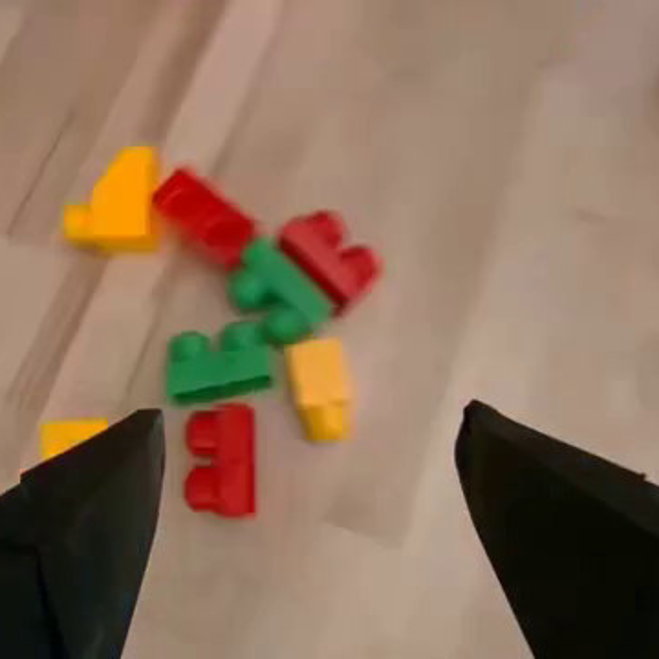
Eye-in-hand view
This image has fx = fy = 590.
Query: Measured directly from the gripper's fingertips, is the yellow block near 110,226 more than 20 cm away? (yes/no)
Result: yes
Query: Gripper fingertips to the red block near 220,429, straight line: at most 50 cm? (yes/no)
Result: yes
